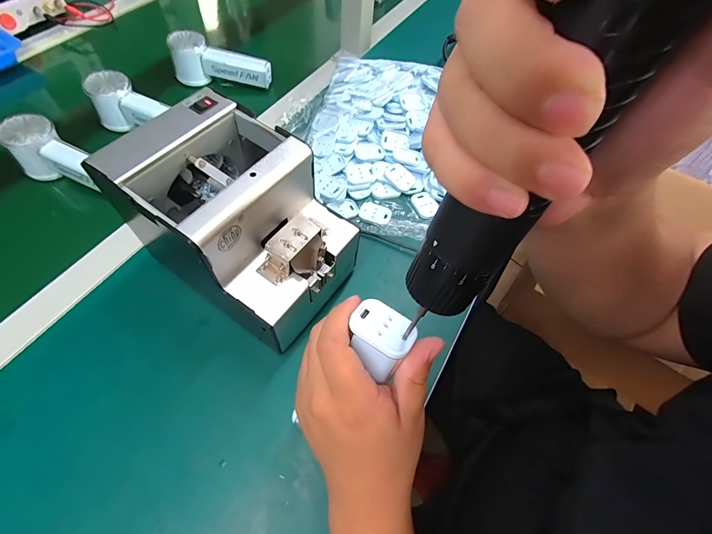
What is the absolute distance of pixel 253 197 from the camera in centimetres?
25.9

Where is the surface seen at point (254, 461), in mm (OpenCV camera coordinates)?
(-85, 164, 294)

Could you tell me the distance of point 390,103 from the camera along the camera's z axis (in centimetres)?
51.3

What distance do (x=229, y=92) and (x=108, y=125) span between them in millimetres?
191

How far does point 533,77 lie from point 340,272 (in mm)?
284

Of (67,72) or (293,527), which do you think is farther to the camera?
(67,72)

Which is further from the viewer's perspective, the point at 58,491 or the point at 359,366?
the point at 58,491

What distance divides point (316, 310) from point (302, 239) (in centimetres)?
8.2

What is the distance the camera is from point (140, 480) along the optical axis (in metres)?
0.281

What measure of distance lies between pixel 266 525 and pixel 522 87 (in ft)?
1.072

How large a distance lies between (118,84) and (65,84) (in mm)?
352

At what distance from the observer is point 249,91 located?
583 mm

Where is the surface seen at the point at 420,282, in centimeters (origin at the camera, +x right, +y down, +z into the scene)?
(2.9, 0.7, 15.4)

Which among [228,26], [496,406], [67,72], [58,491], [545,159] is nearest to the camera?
[545,159]

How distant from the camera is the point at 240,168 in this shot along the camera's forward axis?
1.159 ft

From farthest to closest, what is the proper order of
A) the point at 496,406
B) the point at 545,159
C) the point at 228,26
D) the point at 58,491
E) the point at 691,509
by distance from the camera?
the point at 228,26
the point at 496,406
the point at 58,491
the point at 691,509
the point at 545,159

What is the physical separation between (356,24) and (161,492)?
0.686 meters

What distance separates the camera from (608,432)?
26.4 cm

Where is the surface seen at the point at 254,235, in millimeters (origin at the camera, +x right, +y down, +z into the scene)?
(-89, -28, 309)

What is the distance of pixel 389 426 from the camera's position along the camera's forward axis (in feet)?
0.649

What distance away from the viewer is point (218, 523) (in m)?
0.272

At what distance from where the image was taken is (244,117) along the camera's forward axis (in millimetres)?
306

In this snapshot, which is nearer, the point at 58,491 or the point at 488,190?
the point at 488,190
